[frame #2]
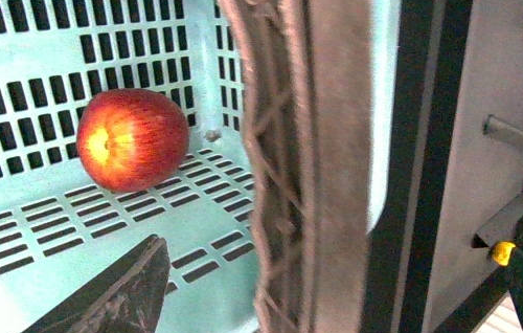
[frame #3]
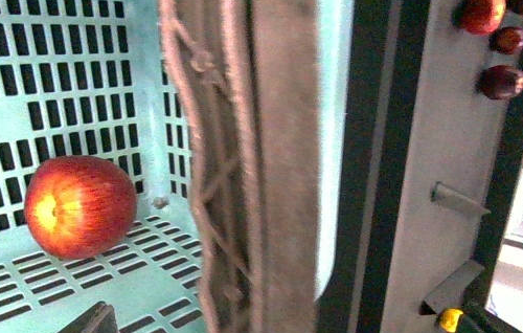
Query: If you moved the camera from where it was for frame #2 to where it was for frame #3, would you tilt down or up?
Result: Up
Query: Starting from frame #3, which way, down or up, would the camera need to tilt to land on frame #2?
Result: Down
